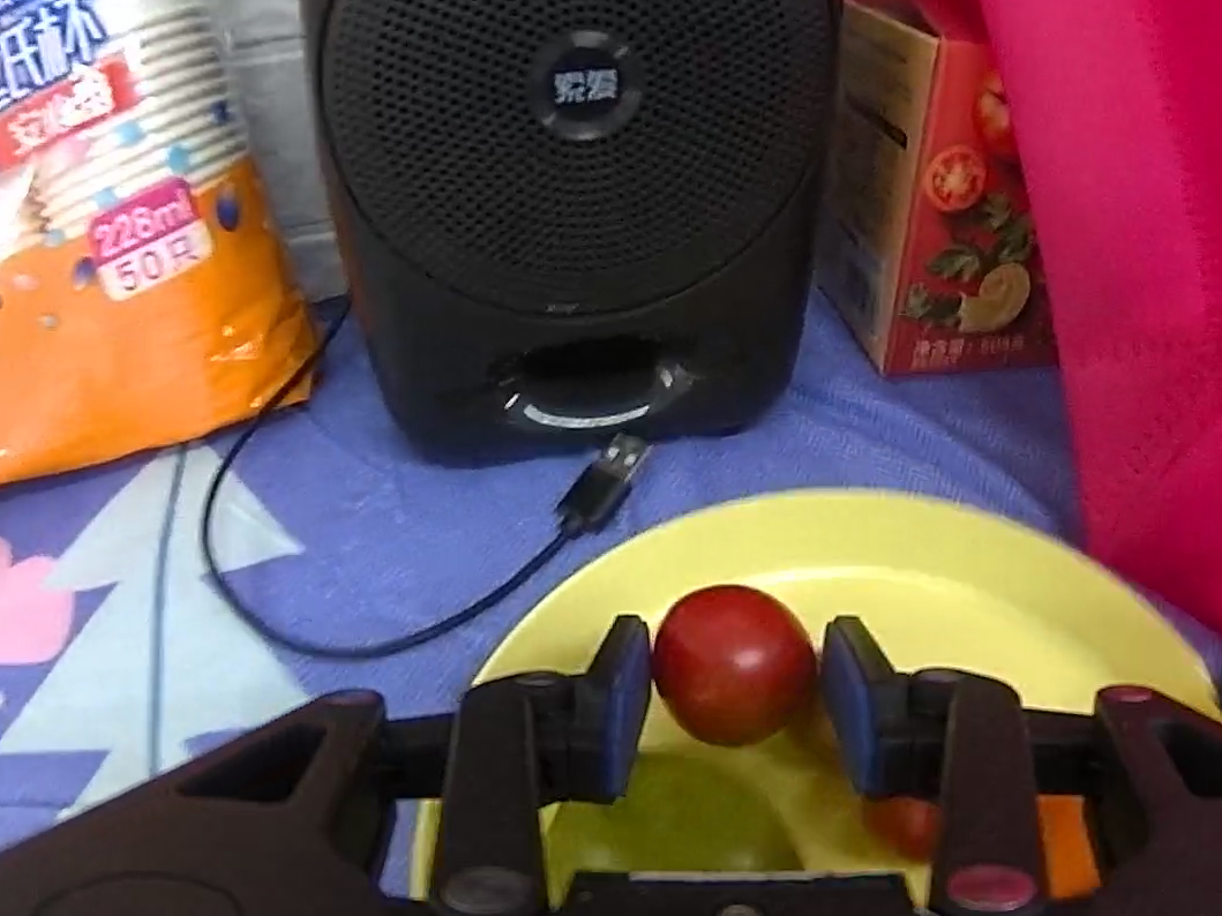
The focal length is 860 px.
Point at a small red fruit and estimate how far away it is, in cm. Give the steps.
Location: (733, 680)
Edges: (696, 591), (769, 736)
Size in pixels = √((769 - 696)² + (736 - 591)²) = 162 px
Real size ≈ 2.9 cm
Distance from the camera = focal length × real size / size in pixels = 860 × 2.9 / 162 = 15.4 cm
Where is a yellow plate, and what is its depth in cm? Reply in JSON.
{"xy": [877, 547], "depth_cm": 21.1}
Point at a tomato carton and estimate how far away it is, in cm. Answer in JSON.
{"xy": [946, 189], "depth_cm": 23.8}
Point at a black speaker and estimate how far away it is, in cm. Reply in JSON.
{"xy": [577, 62], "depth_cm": 17.2}
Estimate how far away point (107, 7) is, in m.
0.165
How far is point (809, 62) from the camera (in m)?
0.188
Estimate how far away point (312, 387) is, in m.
0.255
